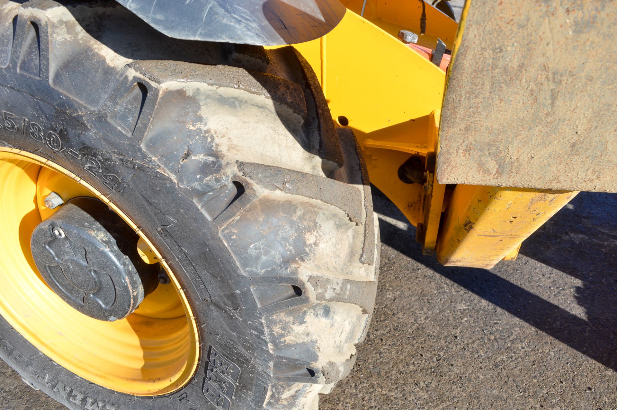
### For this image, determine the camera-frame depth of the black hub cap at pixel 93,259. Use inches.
45.2 in

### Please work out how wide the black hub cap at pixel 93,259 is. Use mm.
250 mm

